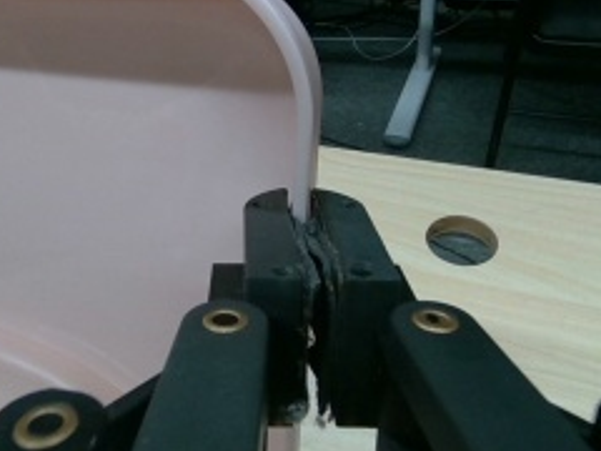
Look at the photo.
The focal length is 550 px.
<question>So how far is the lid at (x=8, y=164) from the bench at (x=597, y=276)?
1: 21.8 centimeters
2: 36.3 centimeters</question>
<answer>2: 36.3 centimeters</answer>
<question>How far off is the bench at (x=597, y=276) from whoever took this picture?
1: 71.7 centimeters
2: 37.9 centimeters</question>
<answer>2: 37.9 centimeters</answer>
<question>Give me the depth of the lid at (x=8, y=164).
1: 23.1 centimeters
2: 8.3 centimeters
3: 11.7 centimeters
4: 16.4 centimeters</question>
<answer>4: 16.4 centimeters</answer>
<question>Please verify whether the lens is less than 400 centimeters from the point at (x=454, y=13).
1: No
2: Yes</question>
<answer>2: Yes</answer>
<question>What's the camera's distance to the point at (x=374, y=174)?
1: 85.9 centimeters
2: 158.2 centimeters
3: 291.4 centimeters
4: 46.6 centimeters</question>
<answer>4: 46.6 centimeters</answer>
